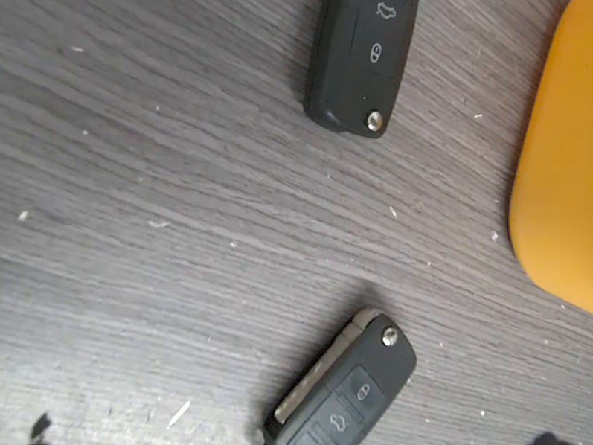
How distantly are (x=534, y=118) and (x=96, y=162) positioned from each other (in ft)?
0.596

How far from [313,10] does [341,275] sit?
9.3 cm

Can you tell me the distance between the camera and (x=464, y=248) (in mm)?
225

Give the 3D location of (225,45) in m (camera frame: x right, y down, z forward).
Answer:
(-0.023, -0.054, 0.158)

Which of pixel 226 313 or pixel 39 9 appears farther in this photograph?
pixel 226 313

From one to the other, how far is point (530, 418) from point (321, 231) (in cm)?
16.4

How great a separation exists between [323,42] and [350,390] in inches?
4.56

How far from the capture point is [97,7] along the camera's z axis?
0.455 feet

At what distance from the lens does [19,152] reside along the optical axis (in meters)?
0.136

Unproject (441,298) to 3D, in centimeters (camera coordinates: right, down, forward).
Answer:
(6.4, 3.1, 22.3)

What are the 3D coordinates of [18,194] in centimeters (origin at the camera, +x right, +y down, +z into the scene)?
(-7.8, -0.8, 13.8)

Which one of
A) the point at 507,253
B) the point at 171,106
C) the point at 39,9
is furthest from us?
the point at 507,253

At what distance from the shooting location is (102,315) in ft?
0.509

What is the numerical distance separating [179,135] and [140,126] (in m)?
0.013

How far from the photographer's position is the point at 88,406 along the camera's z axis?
15.8 cm

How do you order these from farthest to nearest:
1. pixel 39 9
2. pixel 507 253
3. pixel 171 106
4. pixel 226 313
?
pixel 507 253, pixel 226 313, pixel 171 106, pixel 39 9

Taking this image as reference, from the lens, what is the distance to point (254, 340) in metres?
0.183

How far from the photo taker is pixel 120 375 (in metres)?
0.162

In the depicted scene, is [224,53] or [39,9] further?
[224,53]

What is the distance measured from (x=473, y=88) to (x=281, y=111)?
91mm

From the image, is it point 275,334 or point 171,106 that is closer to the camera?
point 171,106

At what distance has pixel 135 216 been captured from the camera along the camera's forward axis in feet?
0.507

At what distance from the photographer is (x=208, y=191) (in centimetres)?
16.4
